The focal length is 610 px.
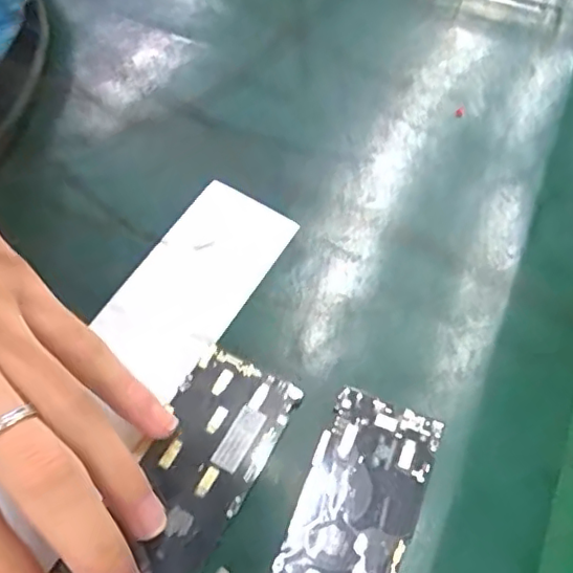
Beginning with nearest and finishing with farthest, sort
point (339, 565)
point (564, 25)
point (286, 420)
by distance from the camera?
1. point (339, 565)
2. point (286, 420)
3. point (564, 25)

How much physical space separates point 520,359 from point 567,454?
45 mm

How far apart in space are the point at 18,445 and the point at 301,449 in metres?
0.101

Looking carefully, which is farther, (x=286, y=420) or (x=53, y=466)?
(x=286, y=420)

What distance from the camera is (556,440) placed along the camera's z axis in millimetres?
241

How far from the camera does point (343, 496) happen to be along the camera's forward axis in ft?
0.735

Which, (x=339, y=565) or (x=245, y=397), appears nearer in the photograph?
(x=339, y=565)

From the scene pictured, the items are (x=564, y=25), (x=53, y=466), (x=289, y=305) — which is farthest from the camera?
(x=564, y=25)

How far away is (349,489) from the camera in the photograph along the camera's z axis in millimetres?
225

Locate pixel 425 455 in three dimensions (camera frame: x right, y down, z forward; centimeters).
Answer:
(5.5, 6.7, 23.2)

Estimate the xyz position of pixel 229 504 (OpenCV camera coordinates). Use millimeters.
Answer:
(-21, 81, 221)

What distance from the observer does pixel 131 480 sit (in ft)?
0.664

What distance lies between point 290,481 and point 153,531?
5.3 centimetres

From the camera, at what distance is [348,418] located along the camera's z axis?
240 mm

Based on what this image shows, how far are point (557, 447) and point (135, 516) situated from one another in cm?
16.8

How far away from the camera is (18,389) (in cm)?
19.0

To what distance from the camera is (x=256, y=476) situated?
0.745 ft

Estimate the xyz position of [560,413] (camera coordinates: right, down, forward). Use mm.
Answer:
(117, 54, 247)

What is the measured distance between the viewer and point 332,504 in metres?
0.222

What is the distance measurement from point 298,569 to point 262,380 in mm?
73

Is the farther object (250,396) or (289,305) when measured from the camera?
(289,305)

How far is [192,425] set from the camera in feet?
0.770
